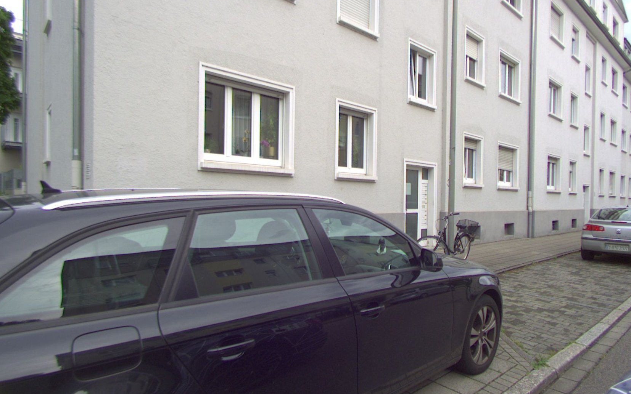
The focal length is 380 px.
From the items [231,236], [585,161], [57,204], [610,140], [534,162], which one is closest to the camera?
[57,204]

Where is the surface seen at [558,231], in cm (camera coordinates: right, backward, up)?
(1025, -1592, -141)

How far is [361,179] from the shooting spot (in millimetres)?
8287

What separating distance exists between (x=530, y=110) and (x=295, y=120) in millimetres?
11527

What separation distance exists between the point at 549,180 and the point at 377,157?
10603 mm

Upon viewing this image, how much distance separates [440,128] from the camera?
1060 centimetres

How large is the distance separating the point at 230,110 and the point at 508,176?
11.6 m

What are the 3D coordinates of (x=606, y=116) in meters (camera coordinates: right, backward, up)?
(16.84, -21.86, 4.53)

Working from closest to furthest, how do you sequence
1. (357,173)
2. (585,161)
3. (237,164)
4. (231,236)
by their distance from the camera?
(231,236) < (237,164) < (357,173) < (585,161)

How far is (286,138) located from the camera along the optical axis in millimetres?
7084

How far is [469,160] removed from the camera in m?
12.3

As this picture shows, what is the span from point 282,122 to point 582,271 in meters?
6.92

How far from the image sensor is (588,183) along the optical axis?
19.7 m

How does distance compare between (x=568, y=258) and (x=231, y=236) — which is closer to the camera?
(x=231, y=236)

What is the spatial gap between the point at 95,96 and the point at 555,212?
1690 cm

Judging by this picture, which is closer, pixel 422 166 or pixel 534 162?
pixel 422 166

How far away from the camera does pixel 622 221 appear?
8952 mm

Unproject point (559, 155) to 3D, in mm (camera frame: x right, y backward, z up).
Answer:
(10473, -16238, 1726)

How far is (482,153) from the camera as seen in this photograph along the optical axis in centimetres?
1210

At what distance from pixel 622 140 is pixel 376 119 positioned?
2425 cm

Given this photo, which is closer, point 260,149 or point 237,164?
point 237,164

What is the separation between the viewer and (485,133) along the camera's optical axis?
39.7 ft

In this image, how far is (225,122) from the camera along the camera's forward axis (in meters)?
6.40
